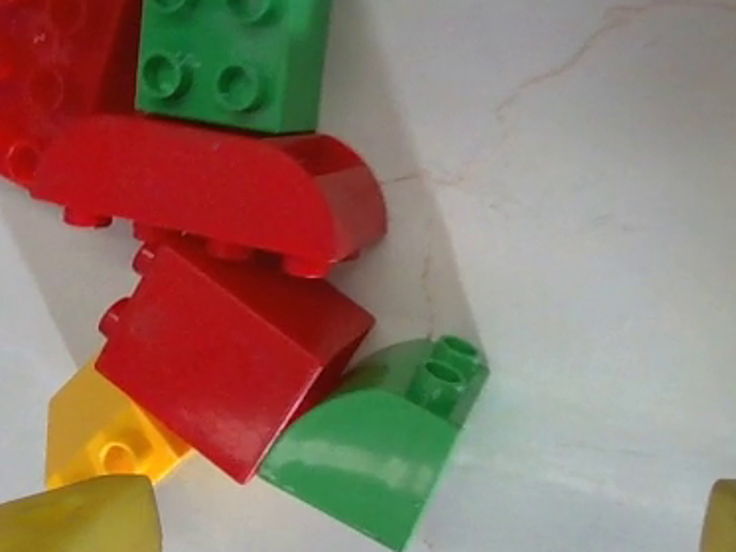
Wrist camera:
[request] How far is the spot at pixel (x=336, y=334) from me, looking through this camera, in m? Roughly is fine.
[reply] 0.15
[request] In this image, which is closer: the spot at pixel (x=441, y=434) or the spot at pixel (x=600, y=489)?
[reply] spot at pixel (x=441, y=434)
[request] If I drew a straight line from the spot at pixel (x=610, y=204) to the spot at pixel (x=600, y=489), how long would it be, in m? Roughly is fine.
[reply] 0.06
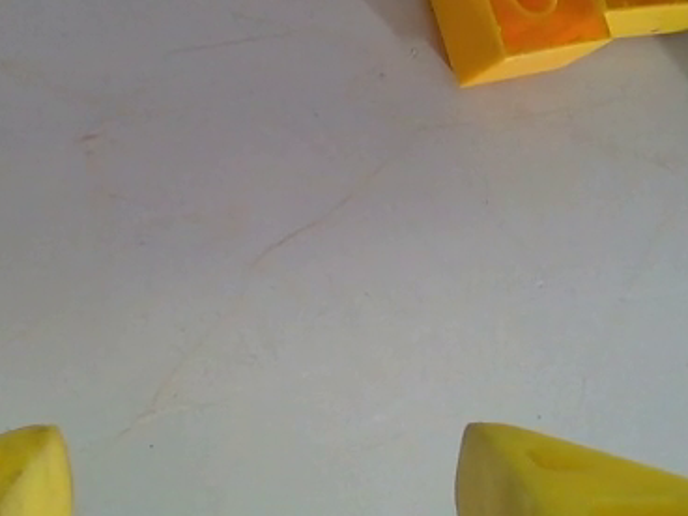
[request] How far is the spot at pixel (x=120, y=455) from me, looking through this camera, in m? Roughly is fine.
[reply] 0.14
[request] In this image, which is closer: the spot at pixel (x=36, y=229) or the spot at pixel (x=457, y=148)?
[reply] spot at pixel (x=36, y=229)
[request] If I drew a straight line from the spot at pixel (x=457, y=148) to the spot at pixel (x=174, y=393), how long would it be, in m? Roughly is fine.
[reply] 0.09
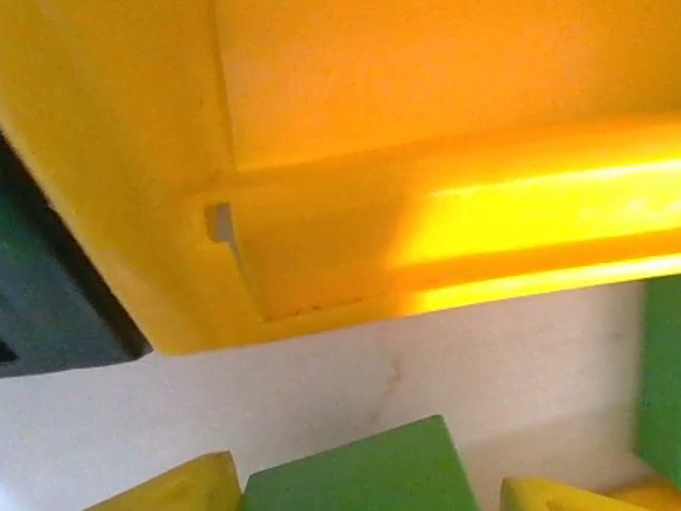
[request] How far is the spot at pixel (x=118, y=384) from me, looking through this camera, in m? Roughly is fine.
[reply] 0.12
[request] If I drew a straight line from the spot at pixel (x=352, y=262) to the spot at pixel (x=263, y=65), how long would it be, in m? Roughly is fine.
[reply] 0.05
